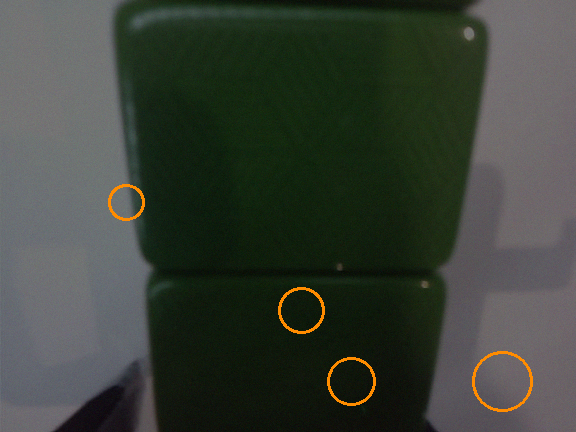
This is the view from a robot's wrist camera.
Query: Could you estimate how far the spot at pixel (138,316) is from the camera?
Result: About 10.9 cm.
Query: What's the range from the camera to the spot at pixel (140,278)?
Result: About 10.5 cm.
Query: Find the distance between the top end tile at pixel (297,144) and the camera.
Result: About 5.1 cm.
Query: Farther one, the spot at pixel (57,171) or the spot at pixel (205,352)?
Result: The spot at pixel (57,171).
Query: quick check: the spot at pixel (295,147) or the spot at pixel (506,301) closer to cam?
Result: The spot at pixel (295,147).
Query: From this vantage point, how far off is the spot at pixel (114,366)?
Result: About 11.4 cm.
